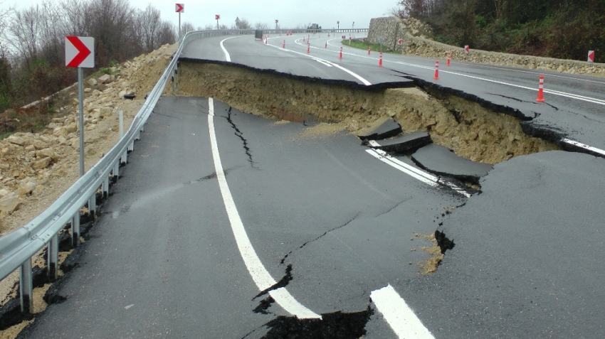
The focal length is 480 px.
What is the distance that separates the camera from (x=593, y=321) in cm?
338

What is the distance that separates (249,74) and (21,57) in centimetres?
4520

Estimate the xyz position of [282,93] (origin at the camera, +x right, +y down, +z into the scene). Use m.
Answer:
(-0.57, -2.22, 13.95)

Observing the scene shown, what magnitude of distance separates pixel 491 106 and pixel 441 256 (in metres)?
5.24

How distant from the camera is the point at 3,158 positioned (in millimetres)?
12805

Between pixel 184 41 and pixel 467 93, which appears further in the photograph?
pixel 184 41

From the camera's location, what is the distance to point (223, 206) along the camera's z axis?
6.78 metres

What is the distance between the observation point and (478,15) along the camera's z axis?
106ft

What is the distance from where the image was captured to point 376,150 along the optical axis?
368 inches

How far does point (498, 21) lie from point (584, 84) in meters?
16.8

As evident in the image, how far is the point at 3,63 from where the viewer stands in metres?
36.4

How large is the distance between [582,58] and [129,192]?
22.1 metres

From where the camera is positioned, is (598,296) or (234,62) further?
(234,62)

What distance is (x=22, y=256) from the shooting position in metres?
4.12

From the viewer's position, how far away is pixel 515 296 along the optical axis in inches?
147

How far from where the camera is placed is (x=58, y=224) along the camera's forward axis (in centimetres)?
497

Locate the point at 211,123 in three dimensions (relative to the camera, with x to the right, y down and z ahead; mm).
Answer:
(-2436, -1232, 12758)

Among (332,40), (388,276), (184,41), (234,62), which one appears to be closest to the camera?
(388,276)

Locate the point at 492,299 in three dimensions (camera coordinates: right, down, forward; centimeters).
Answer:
(148, 102, 374)

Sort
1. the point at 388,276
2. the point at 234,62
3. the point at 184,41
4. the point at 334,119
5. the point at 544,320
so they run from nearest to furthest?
the point at 544,320, the point at 388,276, the point at 334,119, the point at 234,62, the point at 184,41

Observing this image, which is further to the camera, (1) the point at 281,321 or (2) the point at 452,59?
(2) the point at 452,59

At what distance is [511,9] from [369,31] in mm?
19985

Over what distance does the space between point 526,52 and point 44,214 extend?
85.5 ft
